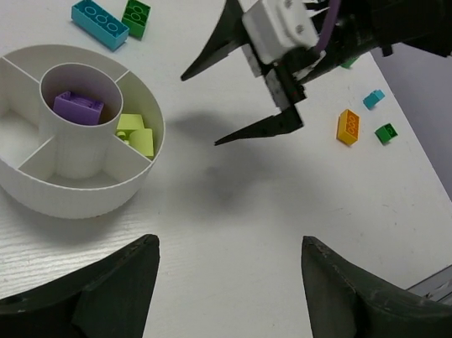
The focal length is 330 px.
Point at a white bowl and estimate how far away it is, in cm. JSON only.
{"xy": [37, 154], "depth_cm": 25.6}
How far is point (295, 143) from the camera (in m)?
0.545
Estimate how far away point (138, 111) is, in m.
0.347
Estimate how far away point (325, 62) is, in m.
0.326
